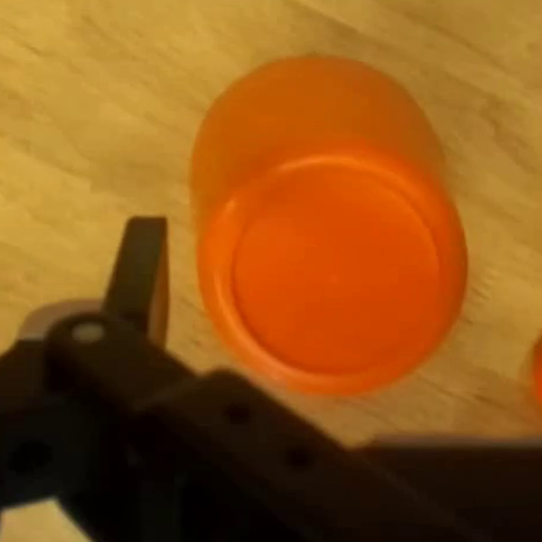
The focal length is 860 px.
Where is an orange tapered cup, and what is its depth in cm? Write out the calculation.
Location: (332, 266)
Opposite edges: (195, 237), (457, 213)
Span in pixels = sqrt((457 - 195)**2 + (237 - 213)**2) = 263 px
True span ~ 5.4 cm
Depth = focal length * true span / span in pixels = 860 * 5.4 / 263 = 17.7 cm
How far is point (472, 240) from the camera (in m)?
0.261
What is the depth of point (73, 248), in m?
0.268
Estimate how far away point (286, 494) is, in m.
0.080
